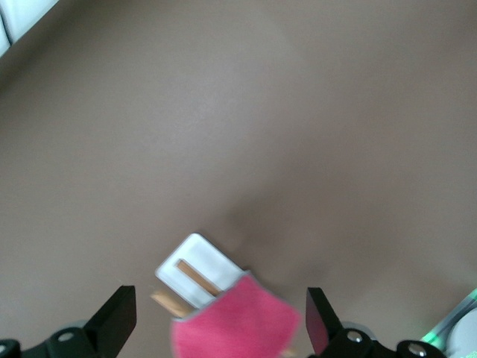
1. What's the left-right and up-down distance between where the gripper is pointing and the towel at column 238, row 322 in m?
0.006 m right; 0.172 m down.
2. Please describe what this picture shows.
The picture shows a blurry view of a pink, cloth-like item and a white object with light brown sticks on a plain brownish surface, with two black gripper fingers at the lower edge.
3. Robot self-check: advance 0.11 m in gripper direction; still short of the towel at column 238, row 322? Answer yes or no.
Yes.
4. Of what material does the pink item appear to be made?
Soft fabric
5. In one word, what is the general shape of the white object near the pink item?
Rectangular
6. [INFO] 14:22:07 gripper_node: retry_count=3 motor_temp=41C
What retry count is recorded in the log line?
The recorded retry count is 3.
